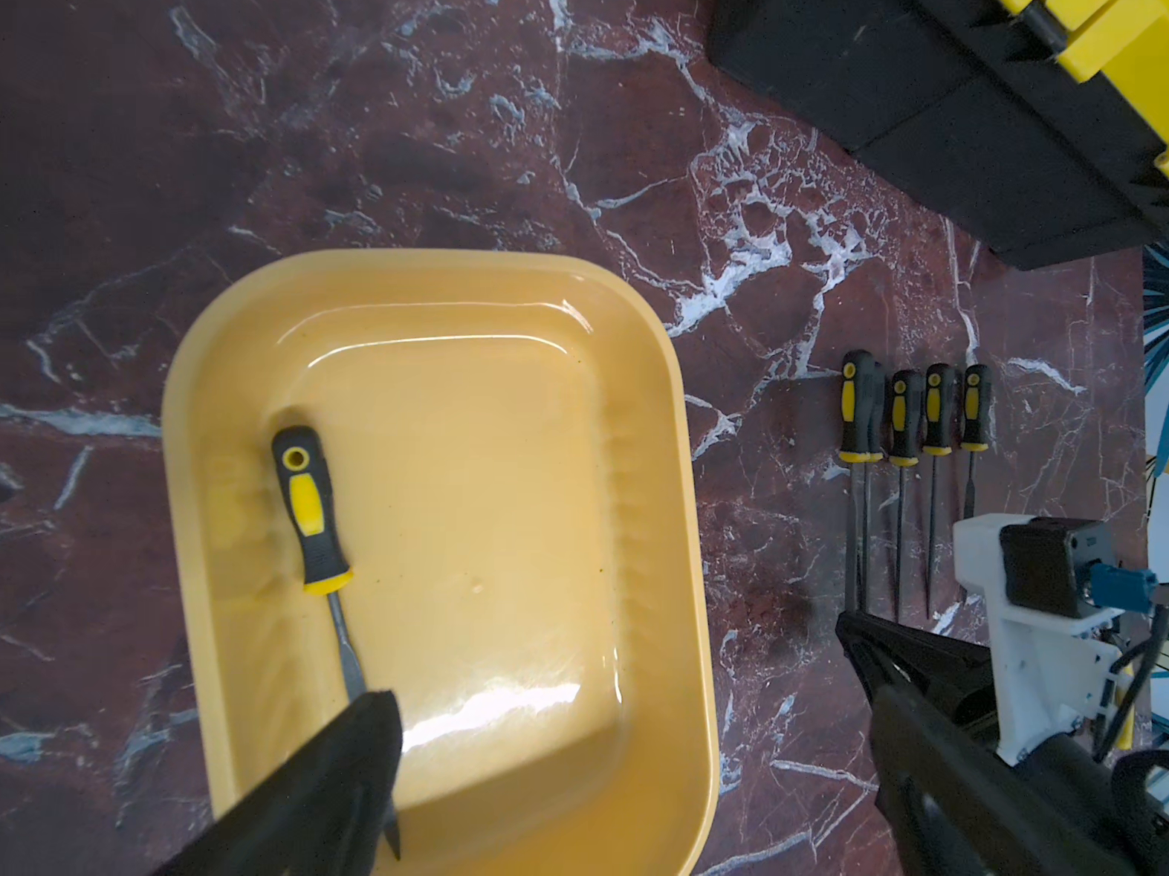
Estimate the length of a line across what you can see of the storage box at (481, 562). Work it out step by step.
Real size ≈ 16.7 cm
Edge pixels: (178, 568), (700, 559)
Apparent size = √((700 - 178)² + (568 - 559)²) = 522 px
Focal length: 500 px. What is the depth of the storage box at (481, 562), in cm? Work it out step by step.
Distance from the camera = focal length × real size / apparent size = 500 × 16.7 / 522 = 16.0 cm
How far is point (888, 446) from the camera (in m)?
0.356
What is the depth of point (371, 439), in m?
0.209
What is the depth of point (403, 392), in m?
0.215
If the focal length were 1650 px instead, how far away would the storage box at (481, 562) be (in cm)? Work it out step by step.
Distance from the camera = focal length × real size / apparent size = 1650 × 16.7 / 522 = 52.8 cm
